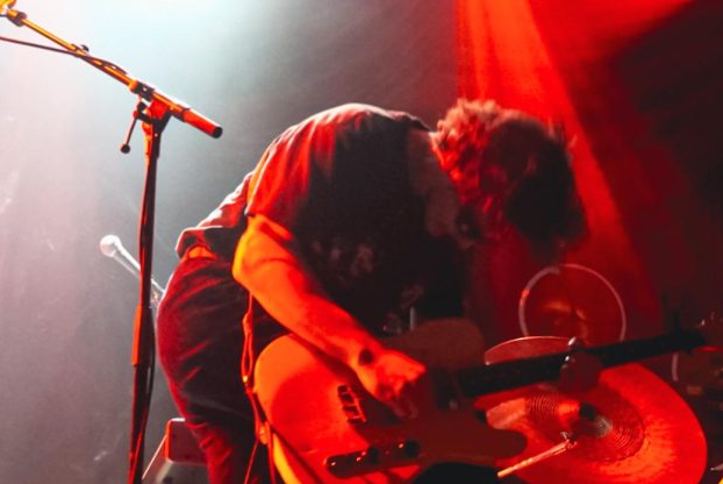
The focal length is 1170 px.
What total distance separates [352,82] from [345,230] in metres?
2.91

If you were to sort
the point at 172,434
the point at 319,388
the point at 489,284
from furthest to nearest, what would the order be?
the point at 489,284 > the point at 172,434 > the point at 319,388

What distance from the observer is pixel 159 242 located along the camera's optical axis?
5859 mm

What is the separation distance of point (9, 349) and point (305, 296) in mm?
3132

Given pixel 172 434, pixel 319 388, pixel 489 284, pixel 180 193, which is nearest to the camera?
pixel 319 388

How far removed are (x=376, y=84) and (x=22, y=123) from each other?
1821 mm

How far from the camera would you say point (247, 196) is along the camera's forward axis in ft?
10.8

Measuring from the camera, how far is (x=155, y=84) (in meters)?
6.17

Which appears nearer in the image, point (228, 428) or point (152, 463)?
point (228, 428)

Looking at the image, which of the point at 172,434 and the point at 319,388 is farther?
the point at 172,434

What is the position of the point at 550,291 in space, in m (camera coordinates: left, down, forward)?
(-0.81, 0.21, 4.95)

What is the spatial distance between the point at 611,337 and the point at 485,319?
55 cm

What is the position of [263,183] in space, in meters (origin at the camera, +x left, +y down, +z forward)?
(0.27, -0.16, 3.25)

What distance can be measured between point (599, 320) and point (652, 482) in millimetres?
1763

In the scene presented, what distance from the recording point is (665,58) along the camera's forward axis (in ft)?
18.8

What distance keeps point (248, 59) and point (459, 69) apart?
1.10 meters

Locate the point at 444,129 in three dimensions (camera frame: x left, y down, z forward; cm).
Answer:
(-26, -34, 358)

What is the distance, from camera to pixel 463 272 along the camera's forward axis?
3448 mm

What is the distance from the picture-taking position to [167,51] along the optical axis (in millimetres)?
6127

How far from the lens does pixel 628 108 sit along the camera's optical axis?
5667 mm

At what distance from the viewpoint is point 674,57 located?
5741 mm

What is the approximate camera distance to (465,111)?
3.61 metres

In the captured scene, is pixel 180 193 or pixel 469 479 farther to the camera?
pixel 180 193
